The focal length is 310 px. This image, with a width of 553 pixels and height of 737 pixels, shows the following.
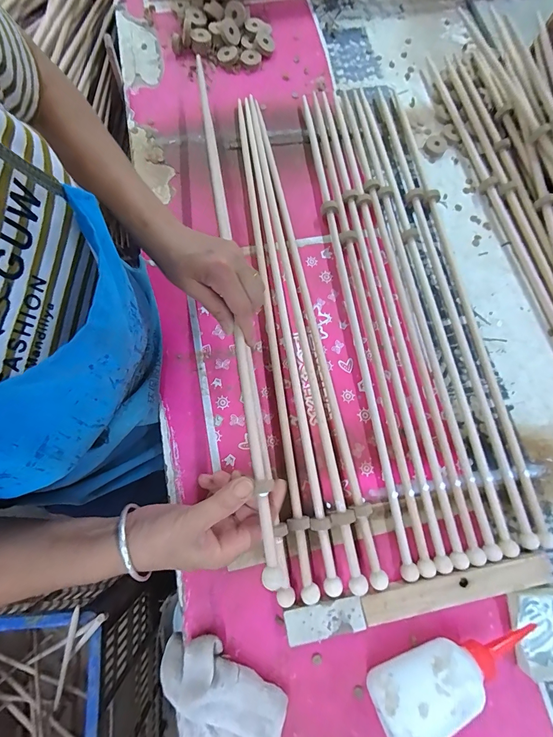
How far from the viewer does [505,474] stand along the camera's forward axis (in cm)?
37.7

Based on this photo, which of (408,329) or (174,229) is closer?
(174,229)

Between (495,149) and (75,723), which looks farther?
(75,723)

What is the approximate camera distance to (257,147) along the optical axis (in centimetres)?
49.3

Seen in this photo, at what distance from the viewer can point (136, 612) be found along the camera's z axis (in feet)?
2.27

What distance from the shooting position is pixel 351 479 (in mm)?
372

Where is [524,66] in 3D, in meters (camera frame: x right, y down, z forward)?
(0.390, -0.476, 0.495)

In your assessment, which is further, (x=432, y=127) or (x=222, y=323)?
(x=432, y=127)

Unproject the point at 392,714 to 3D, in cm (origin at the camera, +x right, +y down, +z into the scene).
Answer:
(10.0, 30.0, 27.2)

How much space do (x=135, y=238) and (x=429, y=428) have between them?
1.307ft

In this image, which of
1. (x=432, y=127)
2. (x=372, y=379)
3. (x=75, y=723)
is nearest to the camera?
(x=372, y=379)

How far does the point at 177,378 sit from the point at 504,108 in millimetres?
645

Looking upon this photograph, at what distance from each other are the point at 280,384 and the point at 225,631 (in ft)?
0.89

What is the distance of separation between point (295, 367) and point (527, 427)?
0.996 feet

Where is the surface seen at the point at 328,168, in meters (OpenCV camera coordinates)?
(0.082, -0.315, 0.496)

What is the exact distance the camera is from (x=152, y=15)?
1.859 ft

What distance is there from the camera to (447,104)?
53.0cm

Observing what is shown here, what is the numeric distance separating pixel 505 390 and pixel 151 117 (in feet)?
2.22

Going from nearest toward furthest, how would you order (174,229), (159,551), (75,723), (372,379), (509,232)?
(159,551)
(174,229)
(372,379)
(509,232)
(75,723)

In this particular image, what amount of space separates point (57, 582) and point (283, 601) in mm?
208

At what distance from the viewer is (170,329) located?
416 millimetres

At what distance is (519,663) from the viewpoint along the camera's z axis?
32.8 centimetres

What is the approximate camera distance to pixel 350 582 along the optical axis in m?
0.32
